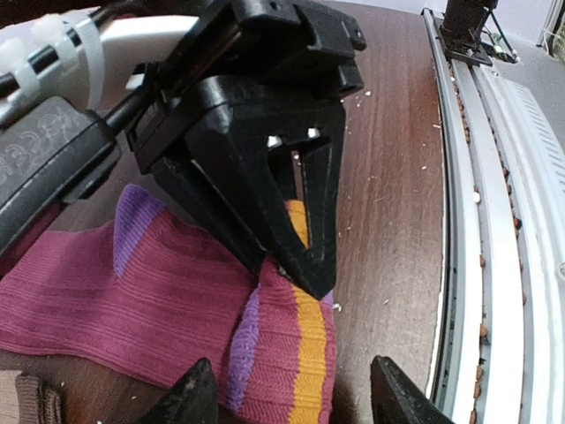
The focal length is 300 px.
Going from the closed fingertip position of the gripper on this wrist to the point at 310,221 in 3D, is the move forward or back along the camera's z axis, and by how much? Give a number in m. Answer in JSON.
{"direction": "forward", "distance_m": 0.022}

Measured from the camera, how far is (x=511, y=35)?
0.421 m

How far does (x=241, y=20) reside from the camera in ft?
0.194

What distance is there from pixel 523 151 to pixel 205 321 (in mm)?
269

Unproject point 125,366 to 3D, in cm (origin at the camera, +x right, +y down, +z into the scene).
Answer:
(-7.5, 6.6, 11.0)

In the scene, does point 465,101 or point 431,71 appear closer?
point 465,101

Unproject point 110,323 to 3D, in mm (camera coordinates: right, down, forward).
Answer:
(-87, 50, 120)

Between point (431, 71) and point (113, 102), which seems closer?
point (113, 102)

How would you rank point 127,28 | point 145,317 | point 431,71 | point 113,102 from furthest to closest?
point 431,71 > point 145,317 > point 113,102 > point 127,28

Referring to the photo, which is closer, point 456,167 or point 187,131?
point 187,131

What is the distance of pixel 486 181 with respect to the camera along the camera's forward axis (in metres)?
0.178

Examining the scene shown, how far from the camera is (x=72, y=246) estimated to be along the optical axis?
145 millimetres

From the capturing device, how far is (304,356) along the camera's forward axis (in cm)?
9.5

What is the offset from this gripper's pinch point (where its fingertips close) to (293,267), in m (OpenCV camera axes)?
(0.000, -0.036, 0.010)

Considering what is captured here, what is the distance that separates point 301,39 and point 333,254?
8.0 cm

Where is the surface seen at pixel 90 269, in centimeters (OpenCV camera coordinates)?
(-11.0, 2.7, 13.7)

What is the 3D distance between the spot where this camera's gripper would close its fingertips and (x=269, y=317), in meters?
0.022

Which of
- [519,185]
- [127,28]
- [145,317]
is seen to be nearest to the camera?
[127,28]

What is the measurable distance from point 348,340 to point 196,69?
12.2 centimetres

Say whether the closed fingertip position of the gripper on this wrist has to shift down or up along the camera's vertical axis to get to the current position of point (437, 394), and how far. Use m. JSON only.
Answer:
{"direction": "down", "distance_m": 0.026}

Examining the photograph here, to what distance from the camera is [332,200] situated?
0.117 meters

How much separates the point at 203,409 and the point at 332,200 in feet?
0.294

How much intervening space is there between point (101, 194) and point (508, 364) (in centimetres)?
26.8

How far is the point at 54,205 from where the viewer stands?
0.053m

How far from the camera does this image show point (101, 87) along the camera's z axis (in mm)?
65

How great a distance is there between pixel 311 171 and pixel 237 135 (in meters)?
0.044

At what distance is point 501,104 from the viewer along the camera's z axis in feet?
0.781
